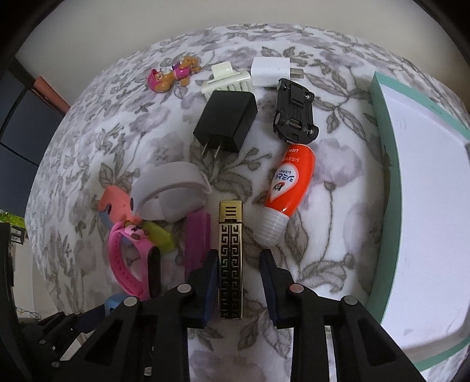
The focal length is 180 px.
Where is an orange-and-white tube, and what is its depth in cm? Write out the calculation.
Location: (293, 177)
Edge pixels: (269, 189), (300, 202)
Size in pixels = √((300 - 269)² + (202 - 189)²) = 34 px
Actual size ≈ 2.2 cm
Depth = focal length · actual size / size in pixels = 180 · 2.2 / 34 = 11.6 cm
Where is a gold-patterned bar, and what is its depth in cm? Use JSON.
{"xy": [231, 291], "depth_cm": 11.5}
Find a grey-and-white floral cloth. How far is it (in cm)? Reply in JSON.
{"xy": [121, 129], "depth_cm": 20.6}
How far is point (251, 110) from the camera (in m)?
0.14
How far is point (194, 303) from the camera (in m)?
0.07
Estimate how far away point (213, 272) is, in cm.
9.9
